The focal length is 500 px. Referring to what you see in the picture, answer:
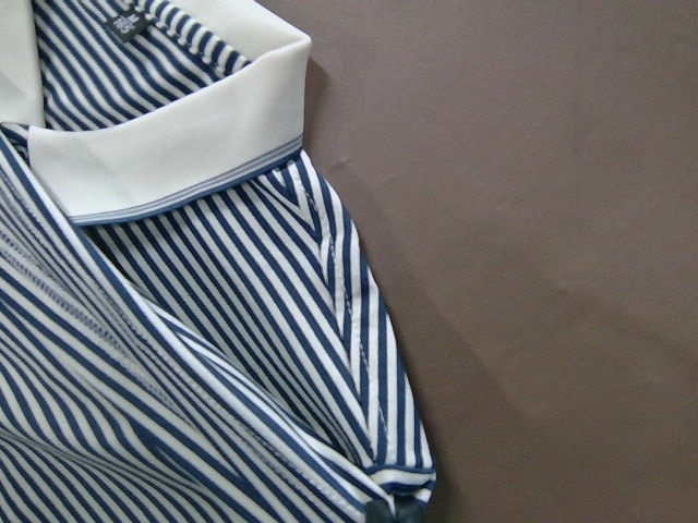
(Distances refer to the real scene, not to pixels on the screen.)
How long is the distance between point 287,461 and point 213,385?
3.5cm

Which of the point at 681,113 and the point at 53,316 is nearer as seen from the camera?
the point at 681,113

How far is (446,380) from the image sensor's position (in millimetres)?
181

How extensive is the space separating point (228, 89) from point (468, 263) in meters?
0.111

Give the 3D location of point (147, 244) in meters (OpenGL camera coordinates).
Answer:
(-0.082, 0.006, -0.203)

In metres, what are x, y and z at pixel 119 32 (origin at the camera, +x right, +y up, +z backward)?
(-0.097, 0.096, -0.211)

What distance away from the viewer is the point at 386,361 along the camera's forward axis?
178mm

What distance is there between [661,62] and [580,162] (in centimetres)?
4.2

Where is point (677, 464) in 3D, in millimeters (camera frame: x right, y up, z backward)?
(107, -67, -164)

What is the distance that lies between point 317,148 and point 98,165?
0.089 metres

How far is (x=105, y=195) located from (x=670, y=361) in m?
0.216

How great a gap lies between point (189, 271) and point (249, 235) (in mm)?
29

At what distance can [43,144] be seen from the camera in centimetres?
20.5

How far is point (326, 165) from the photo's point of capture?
194 mm

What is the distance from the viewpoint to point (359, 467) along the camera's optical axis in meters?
0.165

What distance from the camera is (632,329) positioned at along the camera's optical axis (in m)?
0.168

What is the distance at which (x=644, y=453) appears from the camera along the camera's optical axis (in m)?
0.166

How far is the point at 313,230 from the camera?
19.1 cm

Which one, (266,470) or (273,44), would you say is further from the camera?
(273,44)

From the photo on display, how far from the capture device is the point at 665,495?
16.4 centimetres
